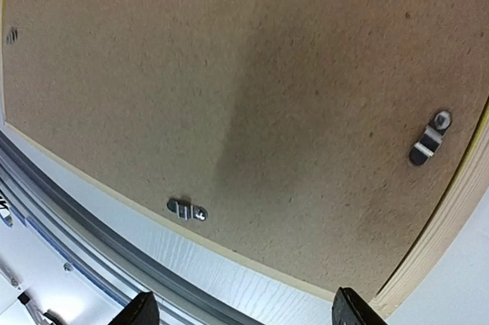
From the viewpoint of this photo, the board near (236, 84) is 113 millimeters away.
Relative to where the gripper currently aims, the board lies 3 millimeters to the left and 65 millimeters up.
